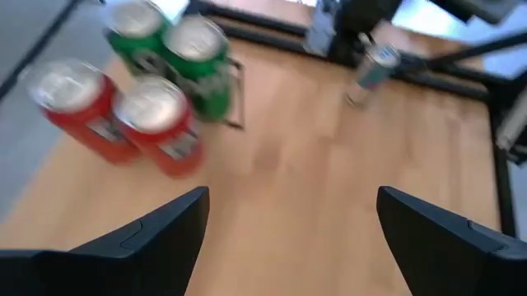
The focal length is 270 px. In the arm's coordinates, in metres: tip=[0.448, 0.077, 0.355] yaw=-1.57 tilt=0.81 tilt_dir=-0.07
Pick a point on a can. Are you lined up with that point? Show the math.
Can: pixel (74, 91)
Spot straight below the gripper: (256, 261)
Gap right in the picture ≈ -0.171 m
Gap up in the picture ≈ 0.116 m
Picture right, in the arm's axes = (cos(yaw), sin(yaw)) = (cos(-1.57), sin(-1.57)) = (0.001, -1.000)
Picture up, in the arm's axes = (-sin(yaw), cos(yaw)) = (1.000, 0.001)
Move = gap right × picture right + gap up × picture up = -0.171 × (0.001, -1.000) + 0.116 × (1.000, 0.001) = (0.116, 0.171) m
Target = tip + move = (0.448, 0.077) + (0.116, 0.171) = (0.564, 0.248) m
Distance to move = √(0.116² + 0.171²) = 0.207 m
Lined up (within 0.02 m)? 0.207 ≥ 0.02, so no
